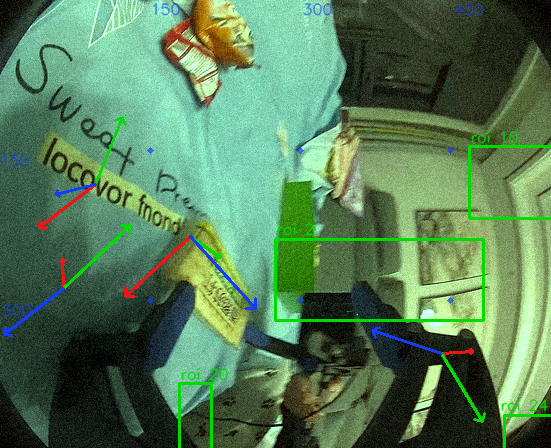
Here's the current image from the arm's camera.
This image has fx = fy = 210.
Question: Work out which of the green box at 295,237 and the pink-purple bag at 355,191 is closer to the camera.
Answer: the green box

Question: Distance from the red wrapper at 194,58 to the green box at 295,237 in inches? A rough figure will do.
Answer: 13 in

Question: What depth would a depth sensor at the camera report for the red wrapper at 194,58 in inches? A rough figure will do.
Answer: 4 in

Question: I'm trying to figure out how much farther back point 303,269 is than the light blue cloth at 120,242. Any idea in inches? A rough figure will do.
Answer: 11 in

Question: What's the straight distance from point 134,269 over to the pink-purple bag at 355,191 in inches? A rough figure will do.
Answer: 45 in

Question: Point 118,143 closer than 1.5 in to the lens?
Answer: no

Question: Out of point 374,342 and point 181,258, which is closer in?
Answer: point 374,342

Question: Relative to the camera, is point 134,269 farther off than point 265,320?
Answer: no

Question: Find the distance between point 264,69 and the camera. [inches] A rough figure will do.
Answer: 13 in

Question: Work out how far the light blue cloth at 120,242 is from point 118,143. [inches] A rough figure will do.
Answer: 2 in

